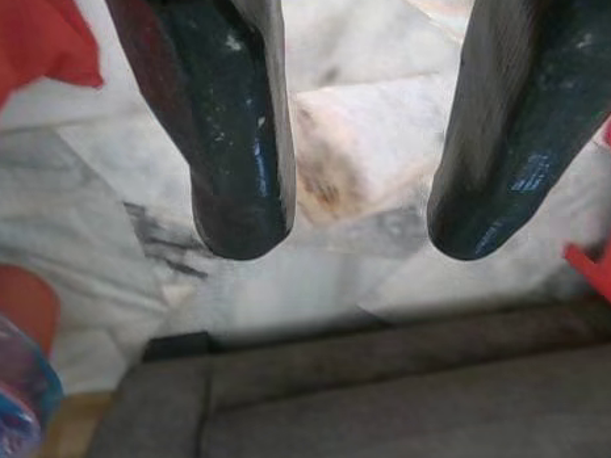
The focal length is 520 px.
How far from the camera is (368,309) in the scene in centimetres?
107.5

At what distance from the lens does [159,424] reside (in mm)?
882

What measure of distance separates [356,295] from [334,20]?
1.774ft

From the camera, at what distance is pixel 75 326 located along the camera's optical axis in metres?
1.040

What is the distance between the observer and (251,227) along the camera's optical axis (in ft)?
0.277

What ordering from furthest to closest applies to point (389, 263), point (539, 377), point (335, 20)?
point (389, 263), point (539, 377), point (335, 20)

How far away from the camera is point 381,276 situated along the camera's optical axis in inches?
40.24

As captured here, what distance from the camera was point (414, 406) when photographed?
0.829 meters

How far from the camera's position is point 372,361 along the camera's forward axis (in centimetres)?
93.1

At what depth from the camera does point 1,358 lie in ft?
2.522

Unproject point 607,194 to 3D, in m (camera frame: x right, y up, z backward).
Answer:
(0.563, 0.064, -0.944)

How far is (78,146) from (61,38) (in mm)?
201

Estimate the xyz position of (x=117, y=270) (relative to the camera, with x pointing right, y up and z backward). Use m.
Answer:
(-0.348, -0.079, -0.966)

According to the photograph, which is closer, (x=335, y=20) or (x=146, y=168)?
(x=335, y=20)

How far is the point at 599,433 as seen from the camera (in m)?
0.790

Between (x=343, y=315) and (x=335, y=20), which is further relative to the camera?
(x=343, y=315)

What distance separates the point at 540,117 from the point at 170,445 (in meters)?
0.913

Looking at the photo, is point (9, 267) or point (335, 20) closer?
point (335, 20)

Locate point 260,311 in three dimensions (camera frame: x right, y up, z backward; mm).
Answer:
(-91, -170, -1055)

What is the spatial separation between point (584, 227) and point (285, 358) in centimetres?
62.8

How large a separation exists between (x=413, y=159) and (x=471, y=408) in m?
0.420

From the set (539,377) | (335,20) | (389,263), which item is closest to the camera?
(335,20)

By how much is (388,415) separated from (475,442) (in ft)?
0.462
